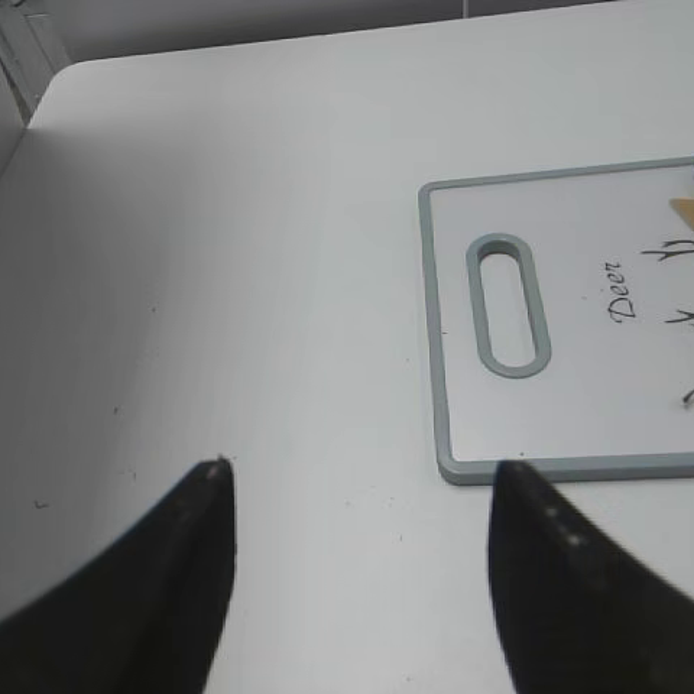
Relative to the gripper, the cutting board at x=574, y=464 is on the right.
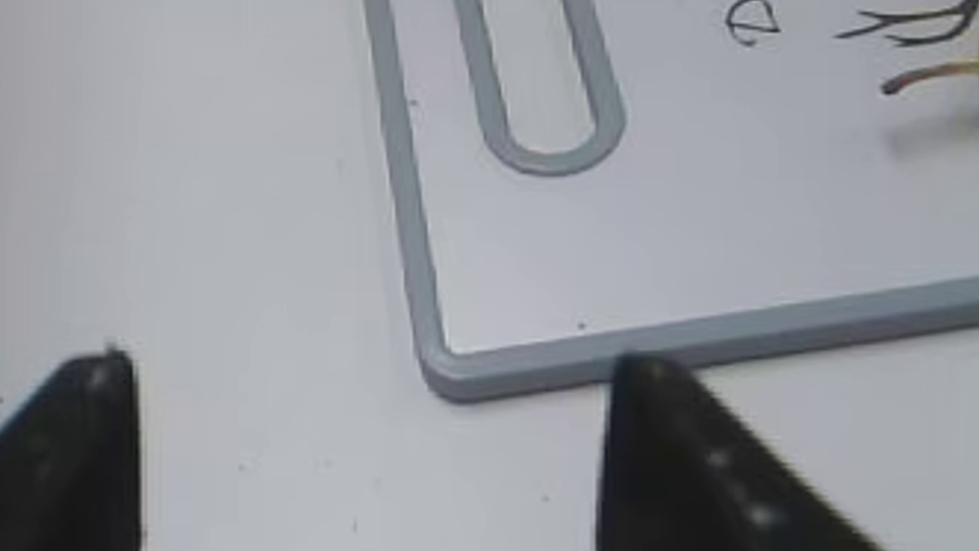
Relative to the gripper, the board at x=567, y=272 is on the right.
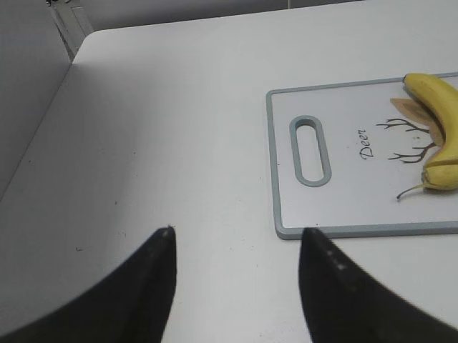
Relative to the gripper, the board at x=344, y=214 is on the right.
